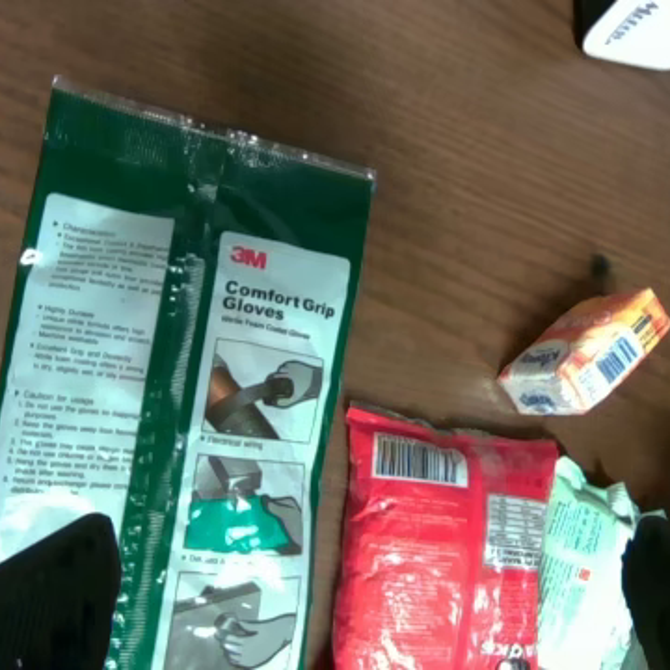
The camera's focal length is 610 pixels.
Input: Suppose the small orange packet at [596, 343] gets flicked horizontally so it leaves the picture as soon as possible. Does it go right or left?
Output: right
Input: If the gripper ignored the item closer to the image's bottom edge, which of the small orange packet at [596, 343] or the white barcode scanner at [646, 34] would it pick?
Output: the white barcode scanner
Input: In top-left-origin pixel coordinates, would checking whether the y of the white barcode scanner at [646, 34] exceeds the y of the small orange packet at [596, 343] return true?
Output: no
